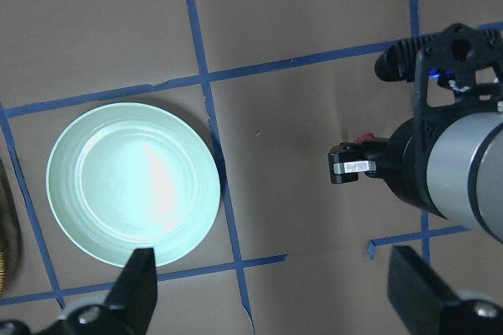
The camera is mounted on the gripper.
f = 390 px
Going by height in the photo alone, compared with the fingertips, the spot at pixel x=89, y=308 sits lower.
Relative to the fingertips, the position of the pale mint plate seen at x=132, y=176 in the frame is higher.
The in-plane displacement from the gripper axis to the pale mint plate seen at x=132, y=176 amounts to 14.9 centimetres to the left and 4.0 centimetres down.
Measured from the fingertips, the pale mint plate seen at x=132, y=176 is 33.3 centimetres away.
